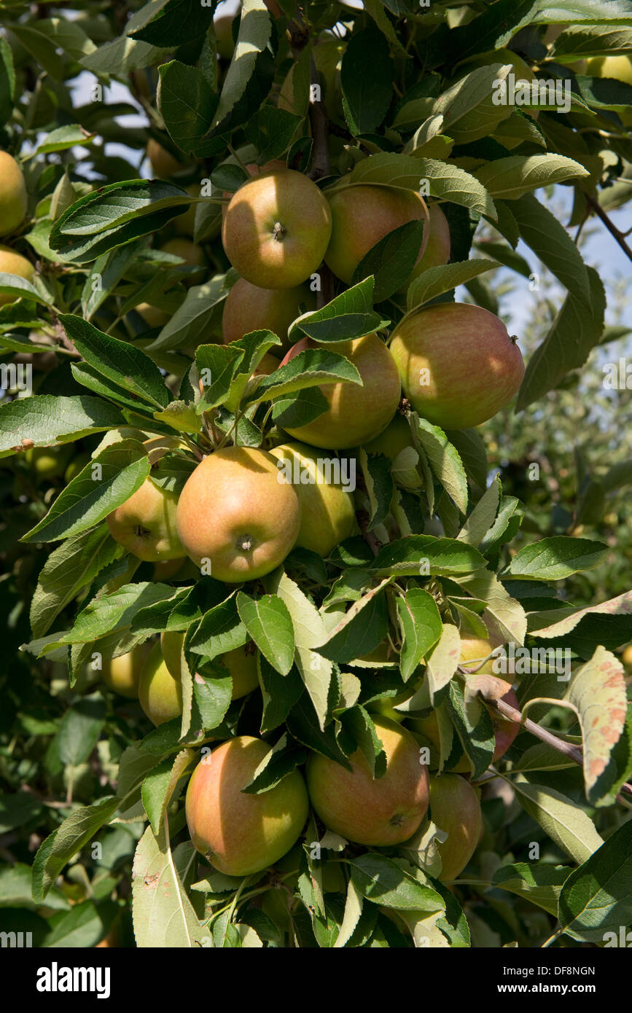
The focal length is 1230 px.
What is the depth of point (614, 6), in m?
0.789
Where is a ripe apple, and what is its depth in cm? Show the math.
Position in the image: (240, 812)
Endpoints: (224, 742), (259, 871)
Size in pixels = √((259 − 224)² + (871 − 742)²) = 134 px
Actual size ≈ 7.8 cm
Depth = focal length × actual size ÷ size in pixels = 1230 × 7.8 ÷ 134 = 71.6 cm
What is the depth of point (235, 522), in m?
0.673
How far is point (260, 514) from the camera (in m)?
0.679
